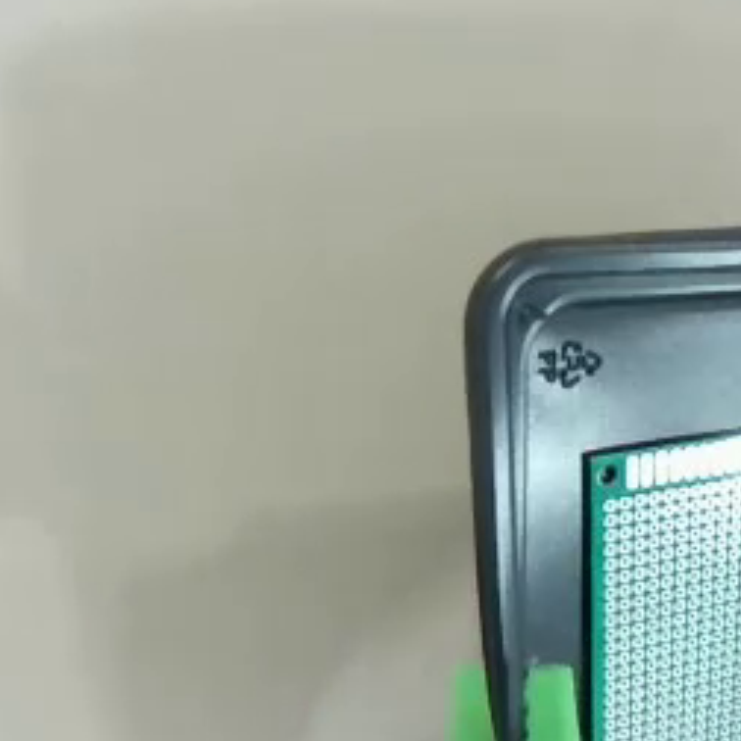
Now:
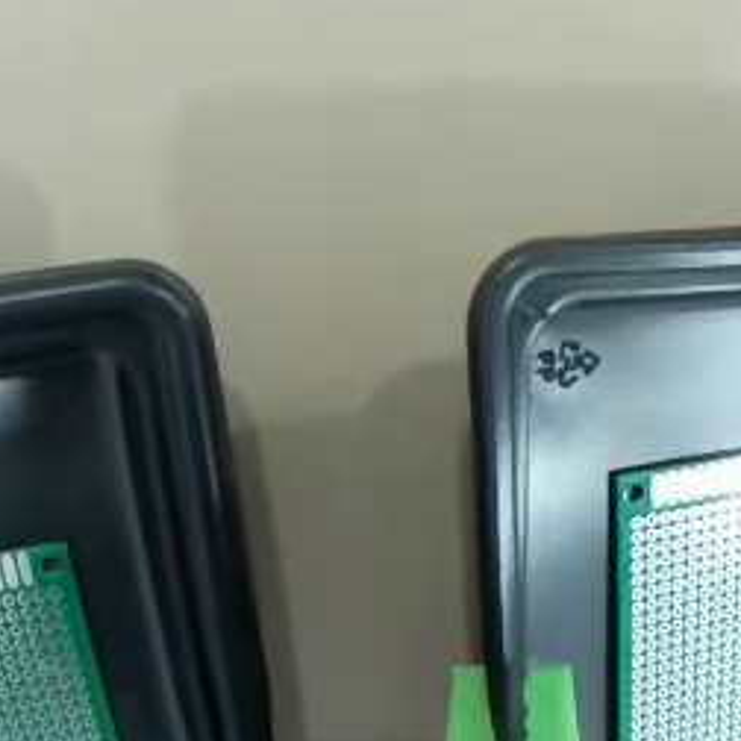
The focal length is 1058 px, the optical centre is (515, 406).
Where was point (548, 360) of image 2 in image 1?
moved
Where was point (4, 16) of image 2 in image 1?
out of view
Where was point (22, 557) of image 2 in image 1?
out of view
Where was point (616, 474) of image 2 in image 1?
moved
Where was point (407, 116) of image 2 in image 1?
out of view
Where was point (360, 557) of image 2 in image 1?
out of view
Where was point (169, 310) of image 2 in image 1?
out of view
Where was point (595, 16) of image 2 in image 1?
out of view
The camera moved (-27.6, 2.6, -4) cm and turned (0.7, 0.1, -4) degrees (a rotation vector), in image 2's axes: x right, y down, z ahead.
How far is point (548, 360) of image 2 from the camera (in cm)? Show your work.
Match in image 1: it moved, so can't triangulate
Estimated depth ≈ 14.8 cm
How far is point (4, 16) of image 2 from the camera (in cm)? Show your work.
Match in image 1: out of view, so can't triangulate
Estimated depth ≈ 12.9 cm
